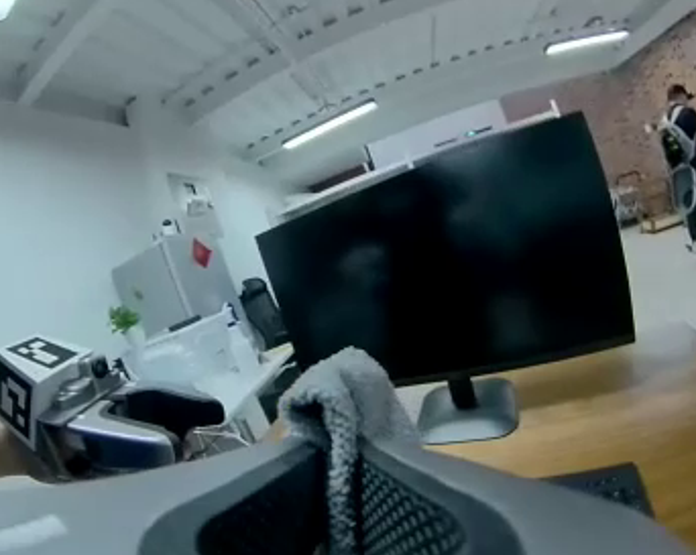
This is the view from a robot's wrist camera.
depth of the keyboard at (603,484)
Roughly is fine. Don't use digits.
twenty-six centimetres

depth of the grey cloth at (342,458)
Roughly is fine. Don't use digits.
nine centimetres

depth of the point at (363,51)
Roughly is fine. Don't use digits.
two hundred seventy-six centimetres

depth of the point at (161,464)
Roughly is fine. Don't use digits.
seventeen centimetres

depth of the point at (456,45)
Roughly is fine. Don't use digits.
three hundred four centimetres

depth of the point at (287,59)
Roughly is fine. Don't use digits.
two hundred twenty-six centimetres

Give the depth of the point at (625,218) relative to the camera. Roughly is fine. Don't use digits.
three hundred fifty-one centimetres

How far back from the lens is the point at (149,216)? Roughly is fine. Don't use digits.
two hundred seventeen centimetres

